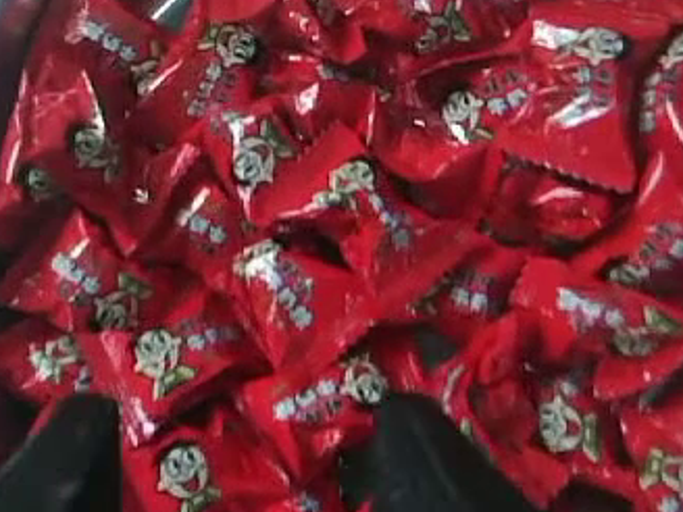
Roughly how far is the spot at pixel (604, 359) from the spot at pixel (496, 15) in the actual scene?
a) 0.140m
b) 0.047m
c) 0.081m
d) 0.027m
c) 0.081m
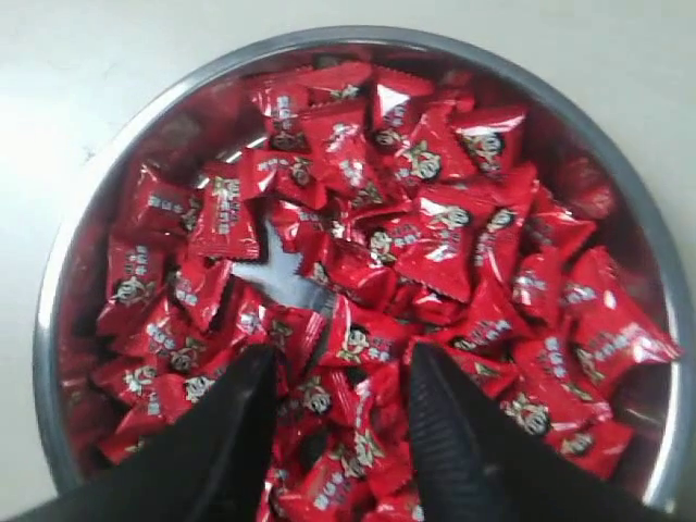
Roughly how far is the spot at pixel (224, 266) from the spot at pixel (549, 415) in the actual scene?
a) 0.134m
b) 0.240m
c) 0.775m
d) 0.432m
a) 0.134m
